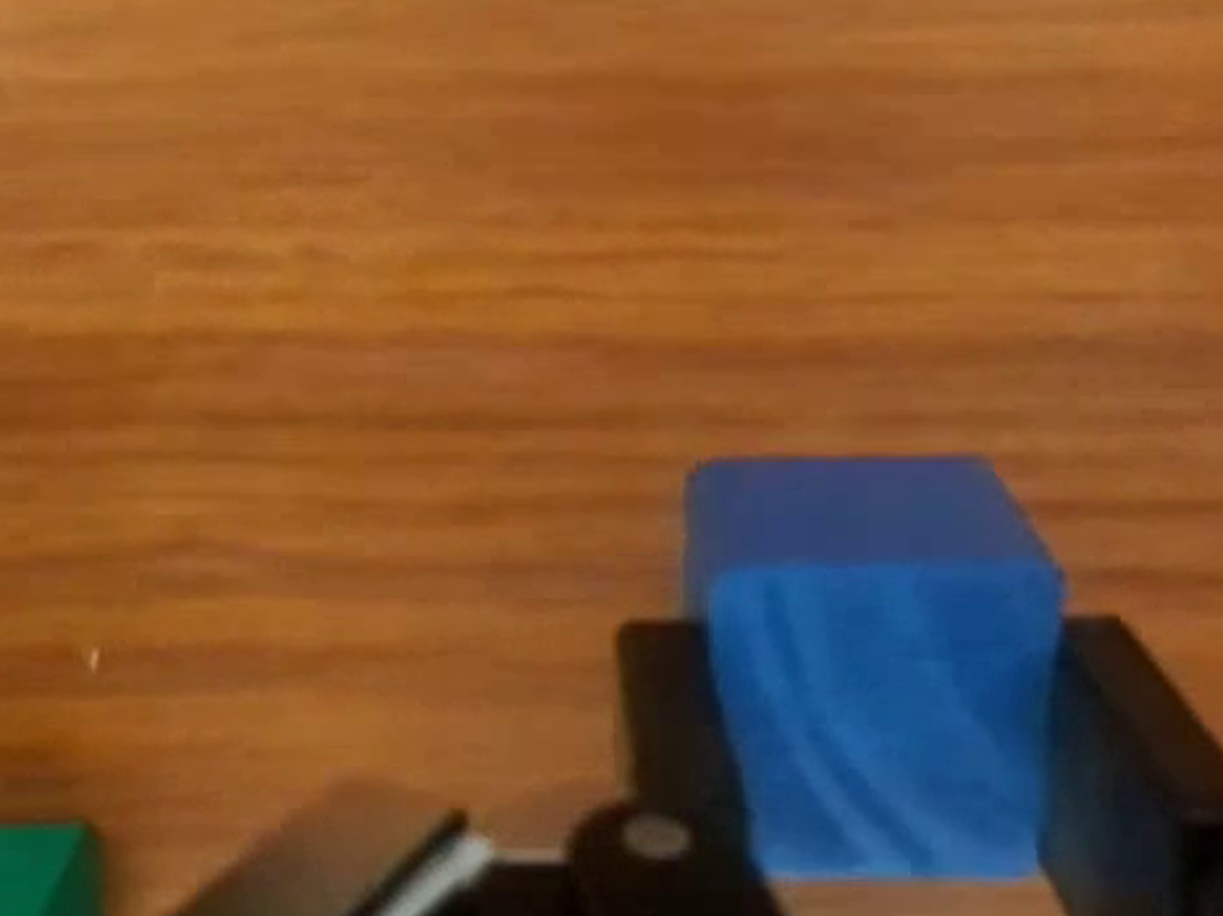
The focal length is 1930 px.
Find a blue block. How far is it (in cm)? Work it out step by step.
Pixel: (872, 583)
Endpoints: (715, 667), (1053, 667)
Apparent size = 1053 - 715 = 338 px
Actual size ≈ 2.8 cm
Distance = focal length · actual size / apparent size = 1930 · 2.8 / 338 = 16.0 cm
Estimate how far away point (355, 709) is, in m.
0.241
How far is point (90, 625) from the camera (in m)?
0.238
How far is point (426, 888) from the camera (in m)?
0.119
